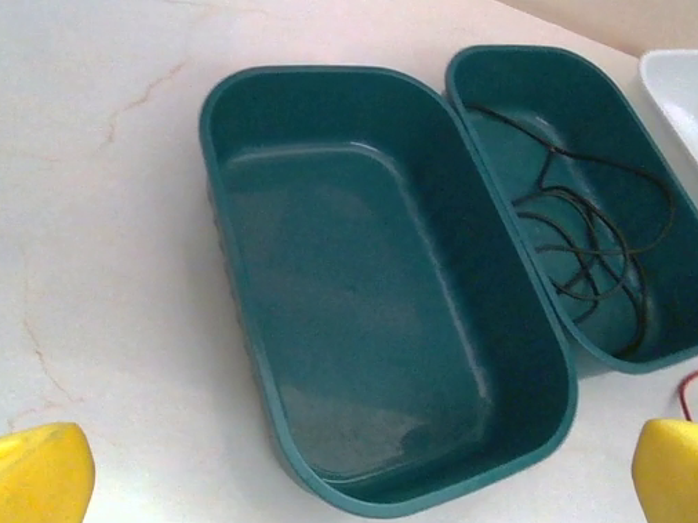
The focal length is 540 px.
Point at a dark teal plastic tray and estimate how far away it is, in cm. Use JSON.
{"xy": [409, 341], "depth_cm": 32.9}
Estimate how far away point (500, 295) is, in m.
0.321
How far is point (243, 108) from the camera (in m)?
0.317
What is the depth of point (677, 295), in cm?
39.6
